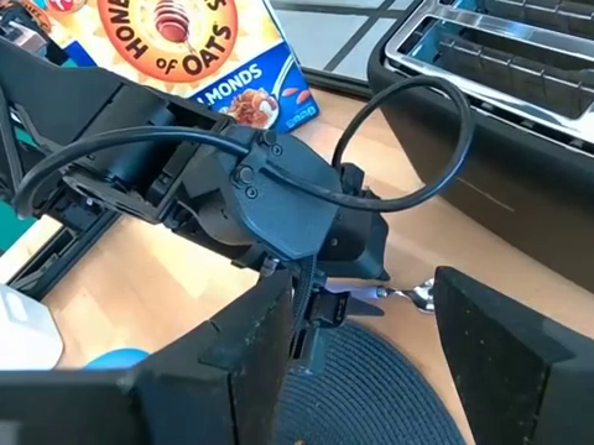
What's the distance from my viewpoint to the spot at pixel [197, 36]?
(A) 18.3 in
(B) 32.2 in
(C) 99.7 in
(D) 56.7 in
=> A
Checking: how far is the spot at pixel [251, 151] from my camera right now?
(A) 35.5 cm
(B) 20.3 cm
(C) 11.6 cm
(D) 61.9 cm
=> B
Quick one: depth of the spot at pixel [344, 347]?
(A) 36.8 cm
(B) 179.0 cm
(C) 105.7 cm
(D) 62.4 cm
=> A
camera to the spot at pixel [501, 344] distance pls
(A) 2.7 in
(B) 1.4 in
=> A
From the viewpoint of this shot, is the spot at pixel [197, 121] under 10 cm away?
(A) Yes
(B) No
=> B
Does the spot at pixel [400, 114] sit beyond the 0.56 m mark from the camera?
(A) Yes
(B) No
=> B
